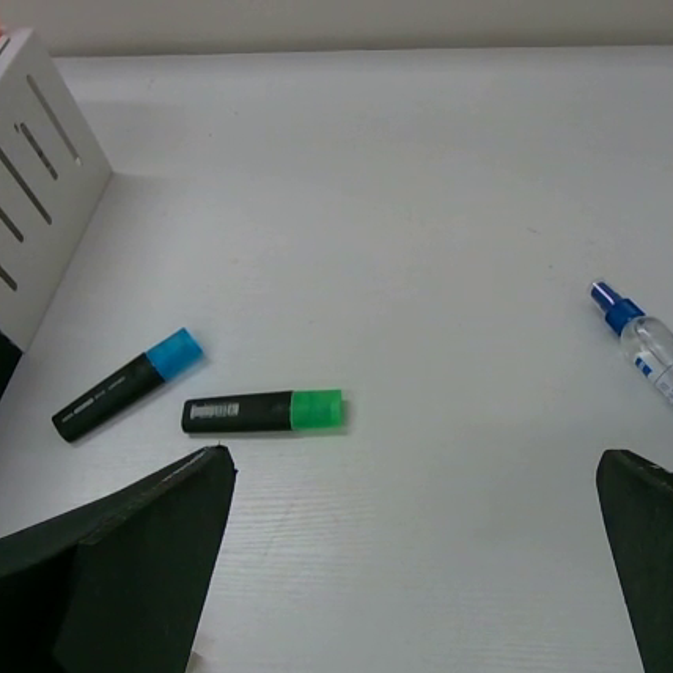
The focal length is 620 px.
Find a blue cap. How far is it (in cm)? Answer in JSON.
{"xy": [176, 353], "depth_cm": 42.3}
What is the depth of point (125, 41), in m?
0.605
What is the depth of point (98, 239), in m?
0.495
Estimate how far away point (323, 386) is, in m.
0.422
